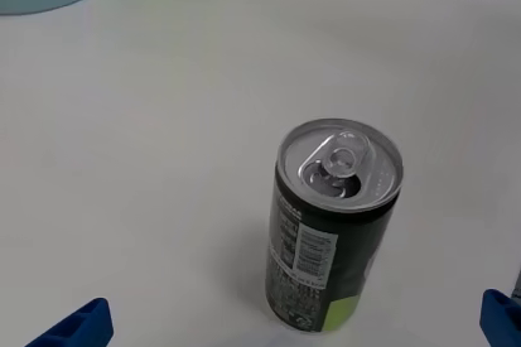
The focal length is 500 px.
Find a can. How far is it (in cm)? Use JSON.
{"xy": [331, 223], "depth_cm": 19.1}
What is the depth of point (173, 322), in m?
0.26
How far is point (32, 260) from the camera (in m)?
0.27
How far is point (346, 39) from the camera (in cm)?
45.9
